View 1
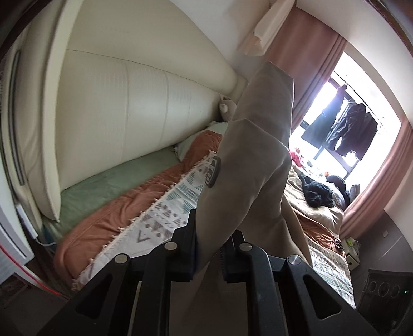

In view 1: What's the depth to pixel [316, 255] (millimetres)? 770 mm
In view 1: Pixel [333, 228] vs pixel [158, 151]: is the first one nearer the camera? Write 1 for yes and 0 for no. 0
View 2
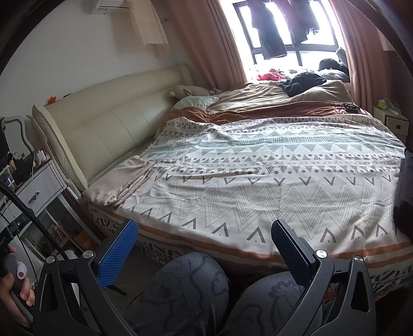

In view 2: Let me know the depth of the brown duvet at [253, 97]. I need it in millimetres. 1374 mm
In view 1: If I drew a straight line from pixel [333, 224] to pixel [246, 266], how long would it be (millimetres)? 1569 mm
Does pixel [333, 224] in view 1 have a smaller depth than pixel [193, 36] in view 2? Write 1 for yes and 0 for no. 1
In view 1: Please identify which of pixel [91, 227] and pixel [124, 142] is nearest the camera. Pixel [91, 227]
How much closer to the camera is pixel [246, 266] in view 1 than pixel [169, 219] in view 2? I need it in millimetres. 388 mm
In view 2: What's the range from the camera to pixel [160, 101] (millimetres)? 1405 mm
